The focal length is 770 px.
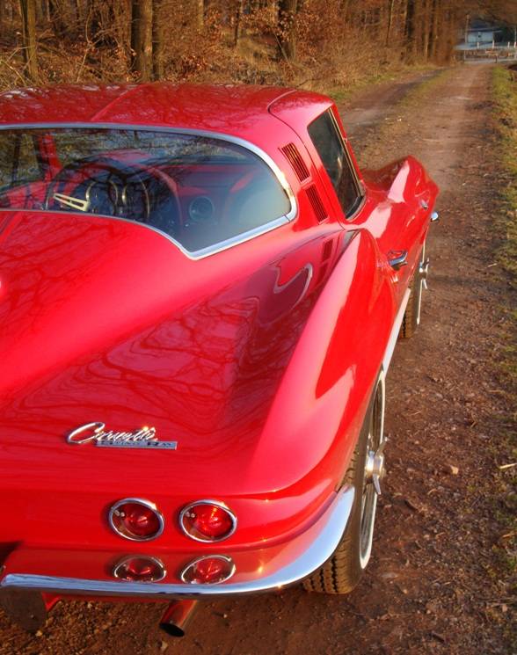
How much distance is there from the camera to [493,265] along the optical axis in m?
5.90

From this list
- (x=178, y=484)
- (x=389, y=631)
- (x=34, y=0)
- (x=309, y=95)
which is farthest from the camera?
(x=34, y=0)

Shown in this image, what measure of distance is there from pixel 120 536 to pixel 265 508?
0.36 meters

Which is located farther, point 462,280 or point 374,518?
point 462,280

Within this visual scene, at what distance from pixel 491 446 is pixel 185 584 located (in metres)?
1.95

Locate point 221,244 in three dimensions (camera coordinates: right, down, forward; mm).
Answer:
(-133, -293, 2736)

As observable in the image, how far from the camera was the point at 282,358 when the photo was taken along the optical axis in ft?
7.11

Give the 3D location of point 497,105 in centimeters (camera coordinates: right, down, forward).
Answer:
(515, -480, 1664)

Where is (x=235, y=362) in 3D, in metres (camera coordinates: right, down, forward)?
(-0.07, 0.10, 2.21)

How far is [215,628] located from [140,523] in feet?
2.41

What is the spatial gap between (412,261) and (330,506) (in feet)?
8.01

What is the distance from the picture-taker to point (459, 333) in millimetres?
4707

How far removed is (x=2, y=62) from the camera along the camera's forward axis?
31.5ft

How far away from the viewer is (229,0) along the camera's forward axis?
62.4 ft

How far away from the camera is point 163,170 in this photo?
9.73 feet

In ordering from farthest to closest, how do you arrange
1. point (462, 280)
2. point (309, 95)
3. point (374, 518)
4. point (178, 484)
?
point (462, 280)
point (309, 95)
point (374, 518)
point (178, 484)

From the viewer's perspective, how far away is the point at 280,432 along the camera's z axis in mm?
1945

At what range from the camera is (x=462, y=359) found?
14.3 ft

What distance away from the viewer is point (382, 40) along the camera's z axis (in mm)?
35031

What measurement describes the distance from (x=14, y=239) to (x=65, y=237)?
169mm

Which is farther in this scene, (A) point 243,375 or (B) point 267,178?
(B) point 267,178

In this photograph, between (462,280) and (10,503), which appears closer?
(10,503)

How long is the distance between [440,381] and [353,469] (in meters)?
2.00
